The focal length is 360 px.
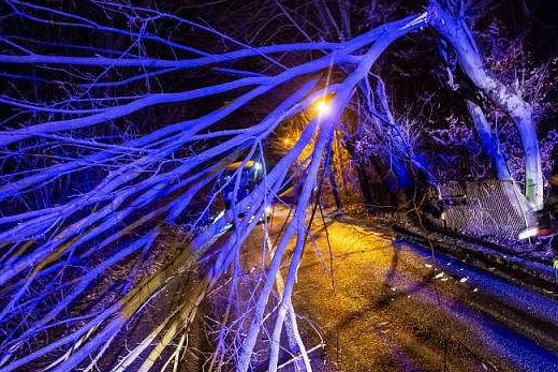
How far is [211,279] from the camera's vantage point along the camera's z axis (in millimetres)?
2139

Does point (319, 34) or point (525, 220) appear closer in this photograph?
point (525, 220)

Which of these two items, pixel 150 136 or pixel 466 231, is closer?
pixel 150 136

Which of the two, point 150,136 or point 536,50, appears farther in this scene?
point 536,50

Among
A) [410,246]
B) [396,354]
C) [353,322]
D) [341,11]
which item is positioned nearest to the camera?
[396,354]

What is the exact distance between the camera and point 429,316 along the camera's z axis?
13.7 feet

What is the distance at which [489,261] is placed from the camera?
5.55 m

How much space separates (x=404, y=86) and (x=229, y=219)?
11.4 meters

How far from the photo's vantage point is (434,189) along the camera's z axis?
882 centimetres

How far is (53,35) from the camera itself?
995 centimetres

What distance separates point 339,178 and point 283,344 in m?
12.5

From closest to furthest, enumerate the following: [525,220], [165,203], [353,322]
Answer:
[165,203]
[353,322]
[525,220]

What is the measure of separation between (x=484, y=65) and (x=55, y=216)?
7.48 m

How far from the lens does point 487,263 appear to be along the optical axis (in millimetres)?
5532

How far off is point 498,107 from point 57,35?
10.2 m

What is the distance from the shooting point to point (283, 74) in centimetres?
268

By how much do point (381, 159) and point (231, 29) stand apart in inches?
235

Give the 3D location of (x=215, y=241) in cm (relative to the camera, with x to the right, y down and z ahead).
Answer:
(-47, 43, 283)

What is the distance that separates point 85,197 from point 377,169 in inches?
502

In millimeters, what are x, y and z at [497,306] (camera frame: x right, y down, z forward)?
(2667, 1464, 4018)

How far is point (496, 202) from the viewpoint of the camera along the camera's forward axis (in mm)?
7027

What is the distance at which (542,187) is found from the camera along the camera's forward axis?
21.8ft

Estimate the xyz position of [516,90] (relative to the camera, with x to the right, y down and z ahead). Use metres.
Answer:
(4.63, -1.86, 6.73)
